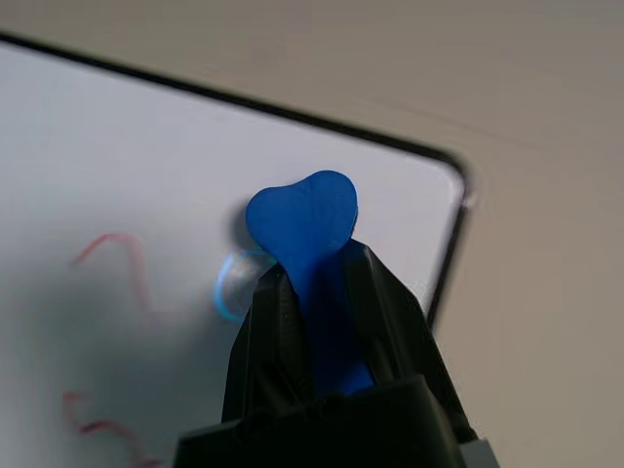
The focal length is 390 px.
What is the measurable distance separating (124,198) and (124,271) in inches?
1.21

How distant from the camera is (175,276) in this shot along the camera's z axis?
0.527 feet

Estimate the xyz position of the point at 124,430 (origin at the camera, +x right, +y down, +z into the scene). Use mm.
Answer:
(-77, 84, 161)

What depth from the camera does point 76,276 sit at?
16.1 cm

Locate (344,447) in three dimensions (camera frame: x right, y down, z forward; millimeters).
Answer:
(6, 34, 60)

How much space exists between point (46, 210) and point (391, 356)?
156mm

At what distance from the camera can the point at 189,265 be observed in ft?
0.53

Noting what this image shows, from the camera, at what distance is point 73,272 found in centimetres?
16.1

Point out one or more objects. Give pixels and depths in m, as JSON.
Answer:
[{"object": "pinched waist", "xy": [324, 293], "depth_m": 0.123}]

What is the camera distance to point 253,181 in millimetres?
160

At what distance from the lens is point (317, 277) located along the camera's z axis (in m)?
0.12

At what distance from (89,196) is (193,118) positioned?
5.5cm

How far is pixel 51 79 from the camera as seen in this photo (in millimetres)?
163

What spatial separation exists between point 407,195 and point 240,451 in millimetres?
120

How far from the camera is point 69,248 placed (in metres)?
0.16
